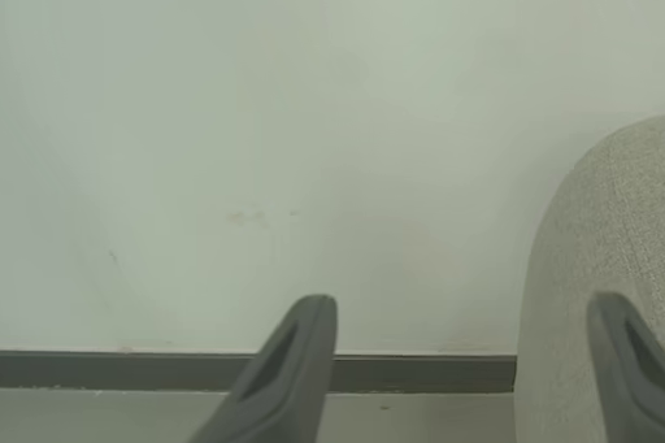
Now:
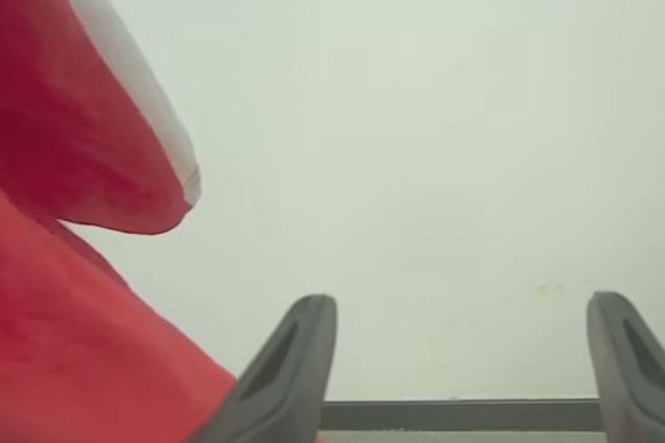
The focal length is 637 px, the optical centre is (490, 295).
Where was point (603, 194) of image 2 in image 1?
[300, 88]
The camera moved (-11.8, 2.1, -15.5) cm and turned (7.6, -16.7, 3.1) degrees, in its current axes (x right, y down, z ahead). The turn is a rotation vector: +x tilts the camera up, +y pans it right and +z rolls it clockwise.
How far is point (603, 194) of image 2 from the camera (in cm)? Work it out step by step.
Match in image 1: (300, 88)
Lens distortion: small
With the camera's turn undone = (300, 88) rotated by (-7.6, 16.7, -3.1) degrees = (486, 190)
Shift in x = 486 - 603 = -117 px
Pixels from centre = 486 - 490 = -4 px
Depth = (focal length · move right - pixels from centre · move ahead) / shift = (637 · (-11.8) - (-4) · (-15.5)) / (-117) = (-7516.6 - 62) / (-117) = -7578.6 / (-117) = 64.8 cm
